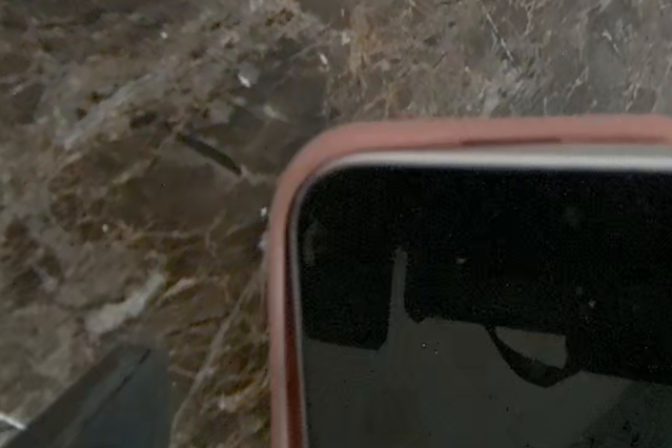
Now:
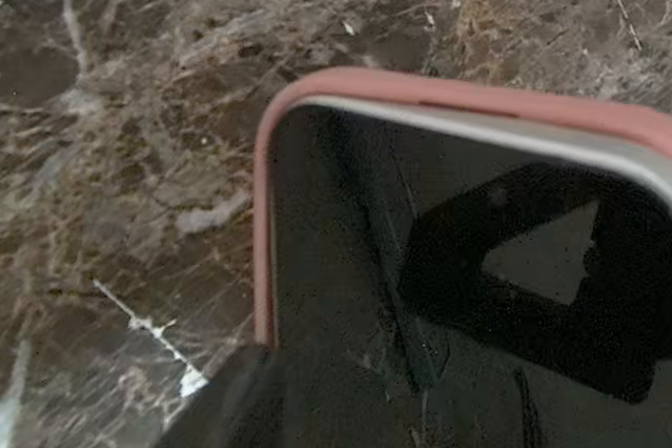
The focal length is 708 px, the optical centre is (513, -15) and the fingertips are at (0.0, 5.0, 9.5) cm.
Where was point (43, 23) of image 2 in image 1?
out of view
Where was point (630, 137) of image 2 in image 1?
[660, 140]
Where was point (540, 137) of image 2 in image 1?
[598, 155]
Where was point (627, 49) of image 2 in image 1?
[501, 61]
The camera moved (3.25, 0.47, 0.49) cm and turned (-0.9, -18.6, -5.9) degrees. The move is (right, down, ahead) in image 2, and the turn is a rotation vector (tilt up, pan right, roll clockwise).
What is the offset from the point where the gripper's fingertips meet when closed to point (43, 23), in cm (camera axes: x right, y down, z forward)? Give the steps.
In image 1: out of view, so can't triangulate
Depth by eye: about 15.0 cm
Right of the camera = (x - centre x) * depth / focal length = (43 - 513) * 15.0 / 708 = -10.0 cm
Down from the camera = (y - centre y) * depth / focal length = (23 - (-15)) * 15.0 / 708 = 0.8 cm
Offset = (right, down, depth) - fingertips = (-10.0, 0.8, 15.0) - (0.0, 5.0, 9.5) = (-10.0, -4.2, 5.5) cm
Would closing now pinch that exact spot? no
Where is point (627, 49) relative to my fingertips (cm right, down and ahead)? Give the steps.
In image 1: (501, 61)
Lens distortion: small
Corrected for the turn = (501, 61) rotated by (0.9, 18.6, 5.9) degrees = (730, 64)
Parallax in x = 730 - 627 = 103 px
Pixels from centre = 730 - 513 = 217 px
Depth = (focal length * move right - pixels from centre * move ahead) / parallax = (708 * 3.25 - 217 * 0.49) / 103 = (2301 - 106.33) / 103 = 2194.67 / 103 = 21.3 cm
Right of the camera = (x - centre x) * depth / focal length = (627 - 513) * 21.3 / 708 = 3.4 cm
Down from the camera = (y - centre y) * depth / focal length = (49 - (-15)) * 21.3 / 708 = 1.9 cm
Offset = (right, down, depth) - fingertips = (3.4, 1.9, 21.3) - (0.0, 5.0, 9.5) = (3.4, -3.1, 11.8) cm
Would closing now pinch that exact spot? no
